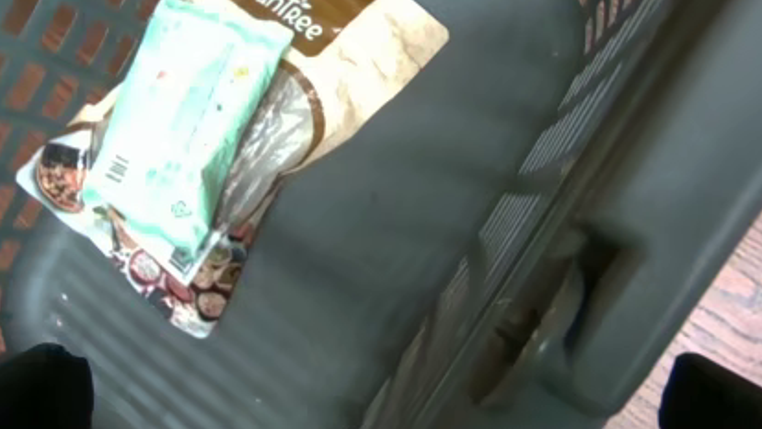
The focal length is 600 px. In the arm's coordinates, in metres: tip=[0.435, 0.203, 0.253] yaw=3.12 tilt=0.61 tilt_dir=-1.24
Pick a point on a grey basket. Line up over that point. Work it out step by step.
Grey basket: at (442, 232)
Going straight down, the gripper lands at: (466, 281)
Offset right in the image ≈ -0.013 m
Offset up in the image ≈ 0.026 m
Image right, in the arm's axes = (cos(yaw), sin(yaw)) = (cos(3.12), sin(3.12)) = (-1.000, 0.022)
Image up, in the arm's axes = (-sin(yaw), cos(yaw)) = (-0.022, -1.000)
Move = offset right * image right + offset up * image up = -0.013 * (-1.000, 0.022) + 0.026 * (-0.022, -1.000) = (0.012, -0.026) m
New position = tip + move = (0.435, 0.203) + (0.012, -0.026) = (0.447, 0.177) m
Distance to move = sqrt(0.012^2 + (-0.026)^2) = 0.029 m
Lined up before the move (within 0.02 m)? 0.029 >= 0.02, so no
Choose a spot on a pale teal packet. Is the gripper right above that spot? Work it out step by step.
Pale teal packet: at (208, 54)
Going straight down, the gripper lands at: (466, 281)
Offset right in the image ≈ -0.122 m
Offset up in the image ≈ 0.113 m
Image right, in the arm's axes = (cos(yaw), sin(yaw)) = (cos(3.12), sin(3.12)) = (-1.000, 0.022)
Image up, in the arm's axes = (-sin(yaw), cos(yaw)) = (-0.022, -1.000)
Move = offset right * image right + offset up * image up = -0.122 * (-1.000, 0.022) + 0.113 * (-0.022, -1.000) = (0.120, -0.116) m
New position = tip + move = (0.435, 0.203) + (0.120, -0.116) = (0.555, 0.087) m
Distance to move = sqrt(0.120^2 + (-0.116)^2) = 0.167 m
Lined up (within 0.02 m)? 0.167 >= 0.02, so no
